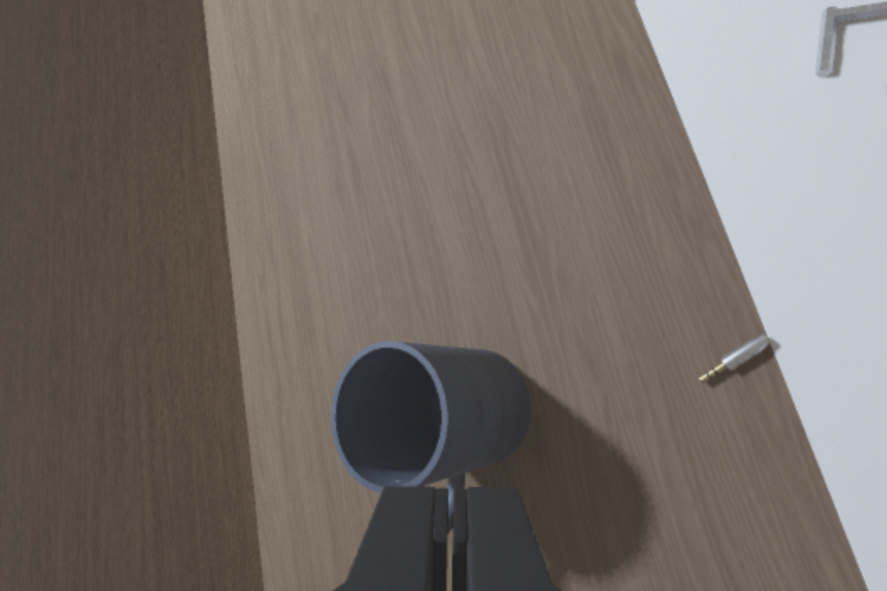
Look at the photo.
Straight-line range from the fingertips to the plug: 19.2 centimeters.
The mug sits 21.0 centimeters from the gripper's fingertips.
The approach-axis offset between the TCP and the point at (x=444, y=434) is 11.9 centimeters.
